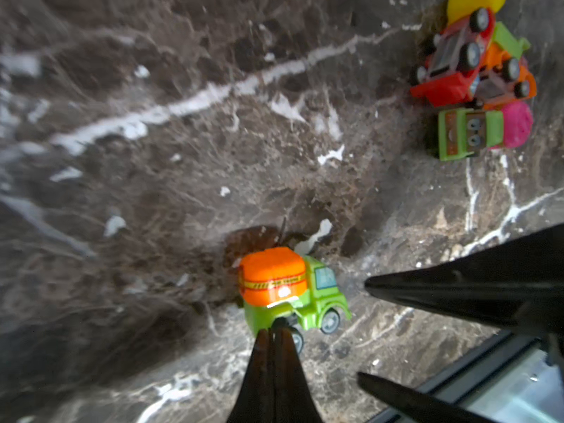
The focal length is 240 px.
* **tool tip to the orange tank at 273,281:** 2.1 cm.
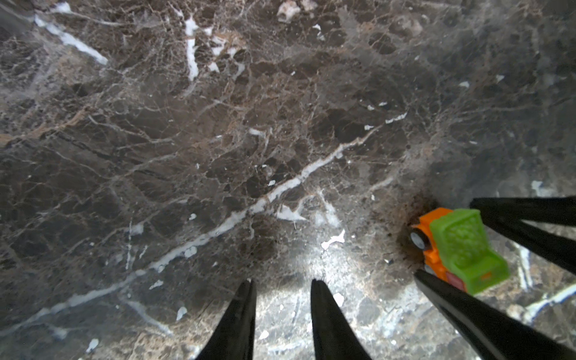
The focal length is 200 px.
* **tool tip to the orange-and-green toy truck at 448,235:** 9.6 cm.
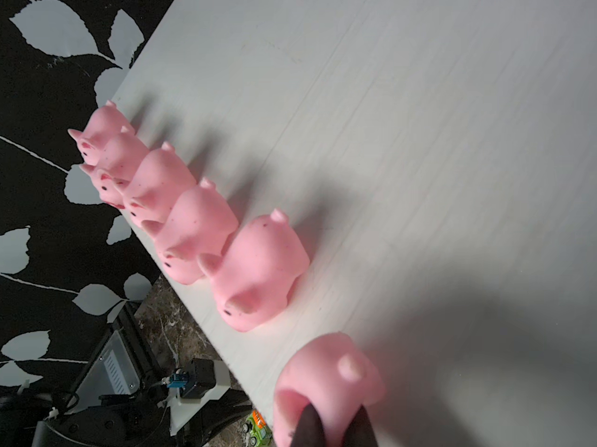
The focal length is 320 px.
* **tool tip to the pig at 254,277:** 5.2 cm.
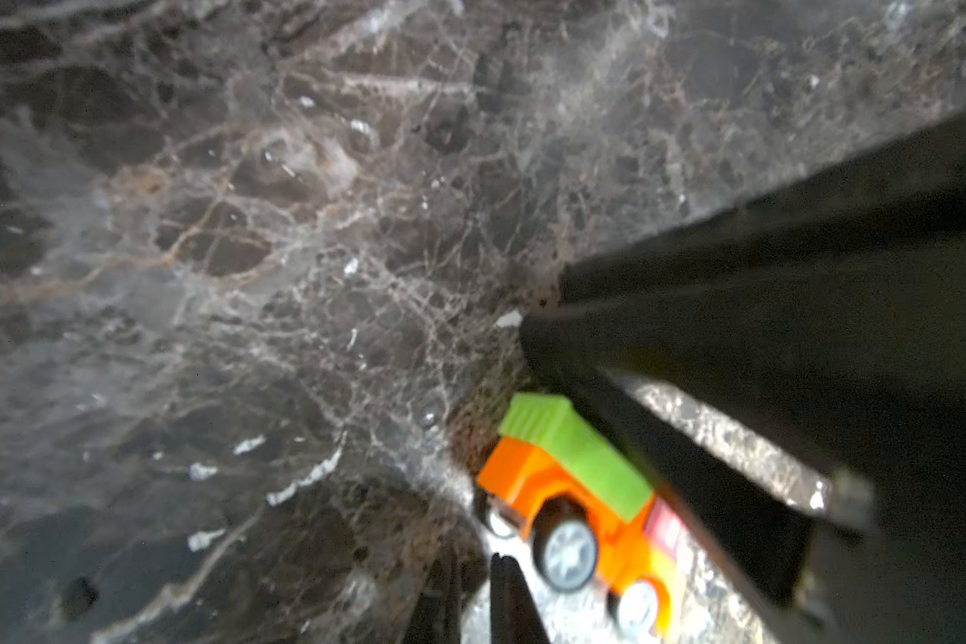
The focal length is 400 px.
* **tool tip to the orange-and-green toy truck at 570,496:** 3.1 cm.
